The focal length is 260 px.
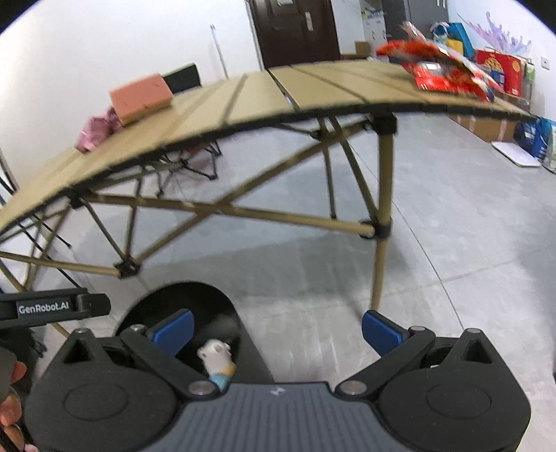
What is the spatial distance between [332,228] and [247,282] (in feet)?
1.451

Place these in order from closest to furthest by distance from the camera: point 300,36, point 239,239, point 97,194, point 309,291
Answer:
point 97,194, point 309,291, point 239,239, point 300,36

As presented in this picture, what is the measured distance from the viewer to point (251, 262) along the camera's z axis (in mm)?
771

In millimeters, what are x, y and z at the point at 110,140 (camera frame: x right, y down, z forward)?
(-257, -169, 305)

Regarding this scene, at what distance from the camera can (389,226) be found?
1.077 feet

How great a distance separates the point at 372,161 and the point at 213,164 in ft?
2.579

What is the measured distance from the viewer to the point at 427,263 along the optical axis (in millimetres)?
643

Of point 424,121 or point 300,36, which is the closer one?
point 424,121

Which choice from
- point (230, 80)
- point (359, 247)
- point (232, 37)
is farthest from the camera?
point (232, 37)

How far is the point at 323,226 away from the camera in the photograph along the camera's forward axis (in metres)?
0.319

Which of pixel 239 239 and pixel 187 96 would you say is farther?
pixel 239 239

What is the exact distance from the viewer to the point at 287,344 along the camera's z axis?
22.31 inches

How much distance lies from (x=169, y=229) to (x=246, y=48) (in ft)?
4.441

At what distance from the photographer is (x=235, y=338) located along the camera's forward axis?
501mm

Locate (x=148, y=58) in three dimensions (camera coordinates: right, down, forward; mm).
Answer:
(-932, -1371, 1278)

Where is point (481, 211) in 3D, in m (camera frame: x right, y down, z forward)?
(0.761, -0.151, 0.742)

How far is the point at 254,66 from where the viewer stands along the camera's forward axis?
1446mm

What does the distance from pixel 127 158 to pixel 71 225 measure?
1706 millimetres

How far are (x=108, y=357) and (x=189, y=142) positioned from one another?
0.568 ft

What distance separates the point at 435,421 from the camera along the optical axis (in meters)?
0.038

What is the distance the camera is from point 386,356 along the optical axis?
0.227 feet

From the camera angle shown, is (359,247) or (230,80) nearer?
(230,80)

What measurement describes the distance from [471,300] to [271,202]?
767mm
